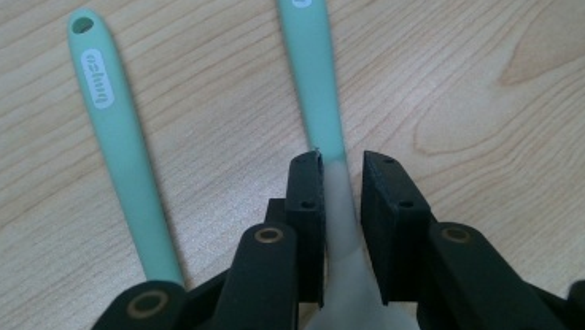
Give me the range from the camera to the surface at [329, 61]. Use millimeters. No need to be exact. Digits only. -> 121
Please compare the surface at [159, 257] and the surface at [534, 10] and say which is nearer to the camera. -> surface at [159, 257]
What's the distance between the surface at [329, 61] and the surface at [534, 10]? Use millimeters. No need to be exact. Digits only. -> 86
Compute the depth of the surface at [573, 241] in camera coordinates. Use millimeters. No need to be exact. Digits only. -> 107
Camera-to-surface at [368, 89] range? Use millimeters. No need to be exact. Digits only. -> 124
